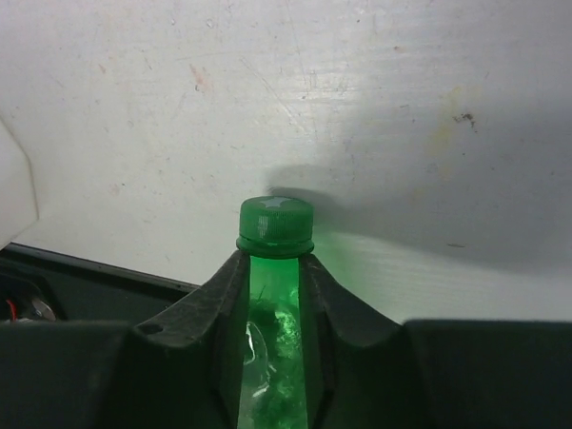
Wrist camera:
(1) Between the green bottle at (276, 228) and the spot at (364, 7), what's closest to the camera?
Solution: the spot at (364, 7)
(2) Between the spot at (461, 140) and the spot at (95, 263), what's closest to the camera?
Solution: the spot at (461, 140)
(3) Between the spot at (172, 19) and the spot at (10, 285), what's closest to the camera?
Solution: the spot at (172, 19)
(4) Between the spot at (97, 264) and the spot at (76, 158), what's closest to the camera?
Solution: the spot at (76, 158)
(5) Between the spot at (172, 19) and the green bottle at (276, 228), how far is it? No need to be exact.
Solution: 9 cm
